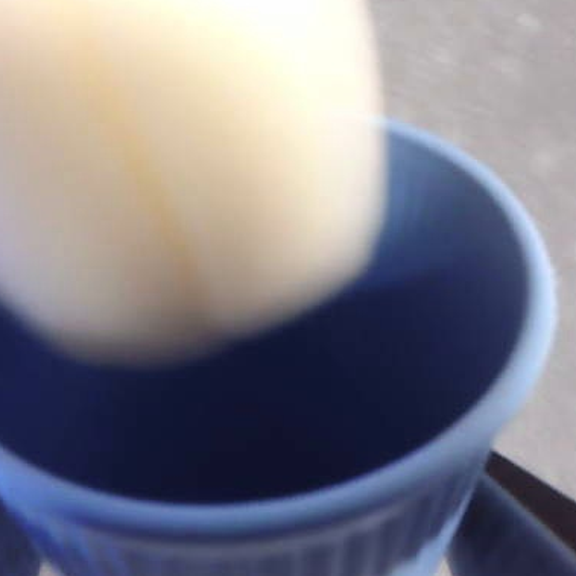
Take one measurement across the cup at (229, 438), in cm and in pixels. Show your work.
Real span ≈ 5.6 cm
Opposite edges: (5, 503), (548, 348)
Span in pixels = √((548 - 5)² + (503 - 348)²) = 565 px
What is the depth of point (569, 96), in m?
0.370
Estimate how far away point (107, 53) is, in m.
0.111
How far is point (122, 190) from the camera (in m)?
0.113
